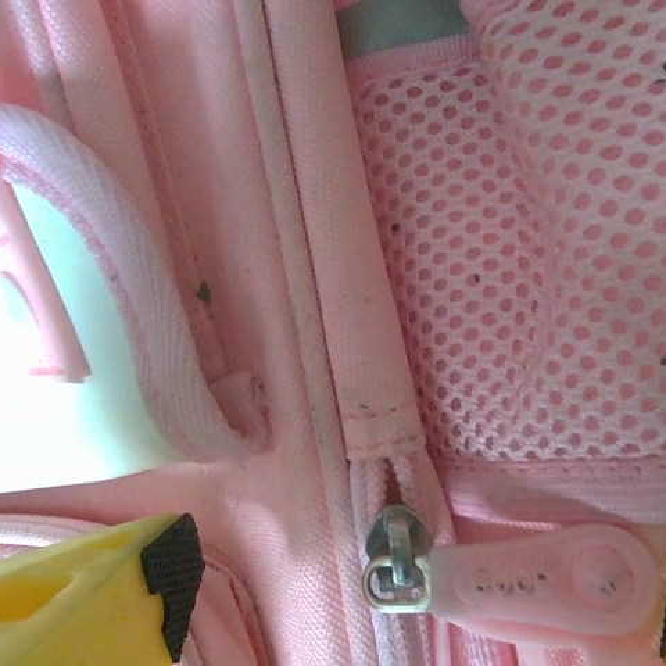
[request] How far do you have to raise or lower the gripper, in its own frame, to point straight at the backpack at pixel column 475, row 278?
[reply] up by 4.1 centimeters
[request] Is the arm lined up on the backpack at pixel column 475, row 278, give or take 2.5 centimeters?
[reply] nope
